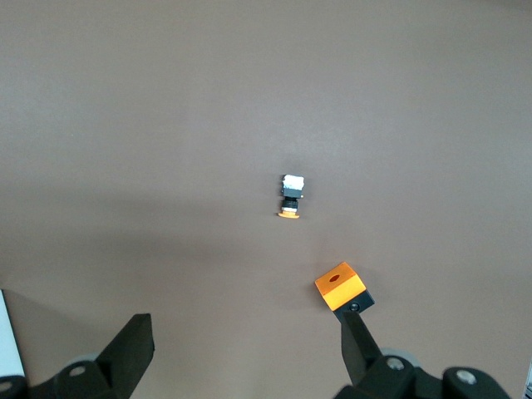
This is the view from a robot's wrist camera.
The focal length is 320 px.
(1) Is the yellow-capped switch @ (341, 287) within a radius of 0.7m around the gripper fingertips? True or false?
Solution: True.
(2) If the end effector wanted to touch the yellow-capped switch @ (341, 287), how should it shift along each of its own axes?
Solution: 0.141m to the right, then 0.134m down, then 0.377m forward.
